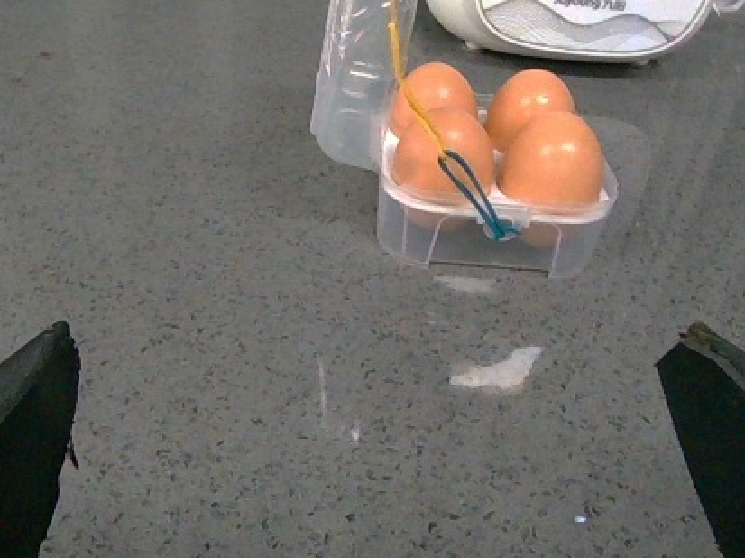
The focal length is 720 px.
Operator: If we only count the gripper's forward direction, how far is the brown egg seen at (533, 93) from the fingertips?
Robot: About 9.2 inches.
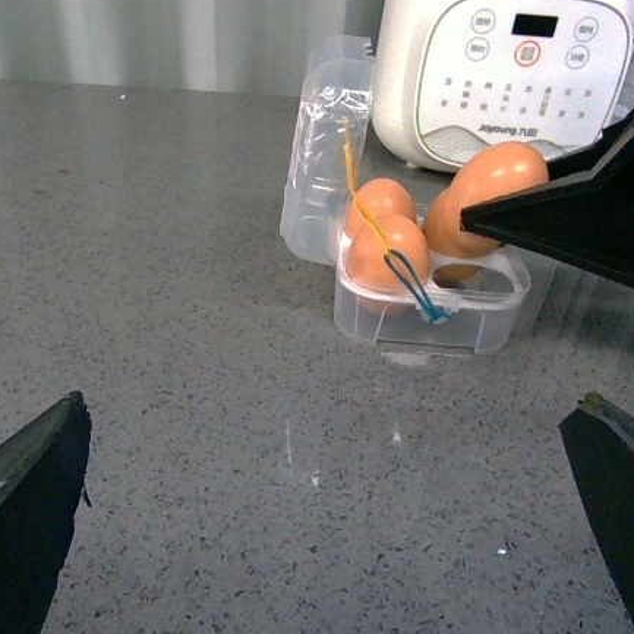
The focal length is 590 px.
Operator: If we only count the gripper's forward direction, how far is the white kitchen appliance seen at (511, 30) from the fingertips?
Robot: About 15.5 inches.
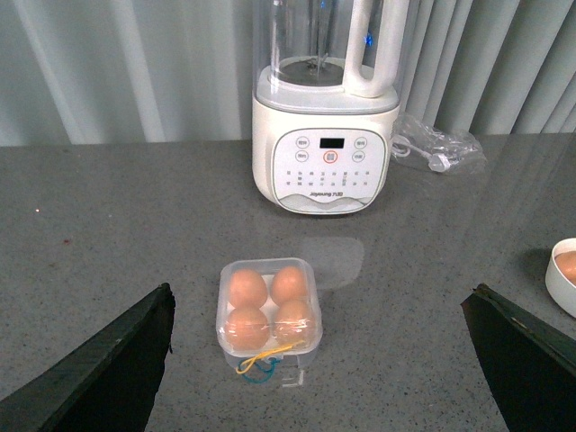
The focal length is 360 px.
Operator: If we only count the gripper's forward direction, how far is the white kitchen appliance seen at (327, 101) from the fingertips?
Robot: About 15.6 inches.
